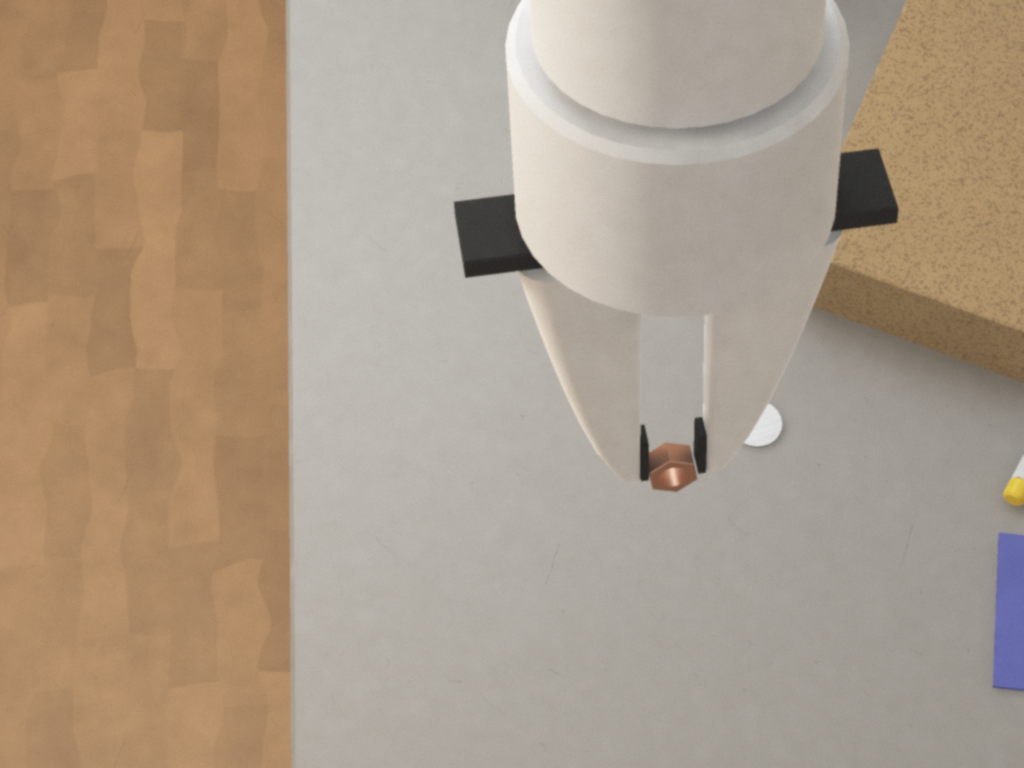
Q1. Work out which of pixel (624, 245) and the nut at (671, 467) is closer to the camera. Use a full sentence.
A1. Between pixel (624, 245) and the nut at (671, 467), the lens is nearest to pixel (624, 245).

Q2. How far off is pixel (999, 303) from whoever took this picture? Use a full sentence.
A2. From the lens, pixel (999, 303) is about 39.6 in away.

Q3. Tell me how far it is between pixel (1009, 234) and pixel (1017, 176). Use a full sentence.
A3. The actual distance between pixel (1009, 234) and pixel (1017, 176) is close to 1.2 in.

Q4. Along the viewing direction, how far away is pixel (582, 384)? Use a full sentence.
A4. The camera sees pixel (582, 384) at a depth of 24.0 in.

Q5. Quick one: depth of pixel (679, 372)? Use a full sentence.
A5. In camera coordinates, pixel (679, 372) has a depth of 40.9 in.

